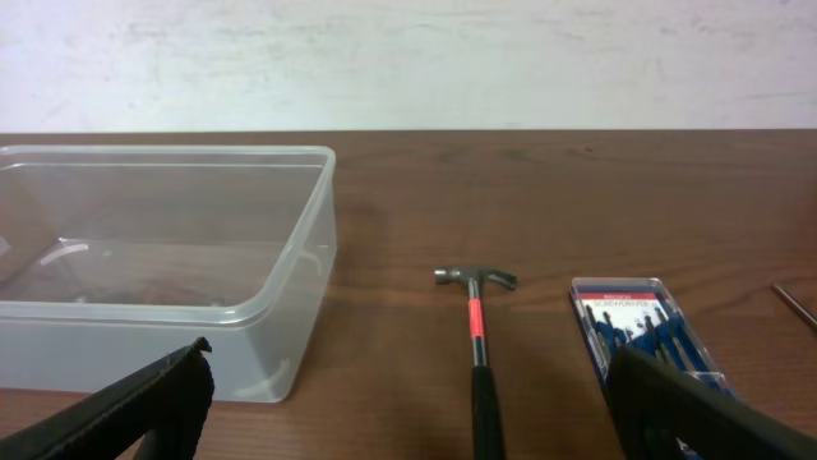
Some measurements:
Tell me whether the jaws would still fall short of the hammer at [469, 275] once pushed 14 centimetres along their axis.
yes

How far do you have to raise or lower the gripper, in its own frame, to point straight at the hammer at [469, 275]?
11.0 centimetres down

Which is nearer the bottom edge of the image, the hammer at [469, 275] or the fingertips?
the fingertips

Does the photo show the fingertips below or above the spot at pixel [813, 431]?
above

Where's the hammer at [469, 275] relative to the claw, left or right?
right

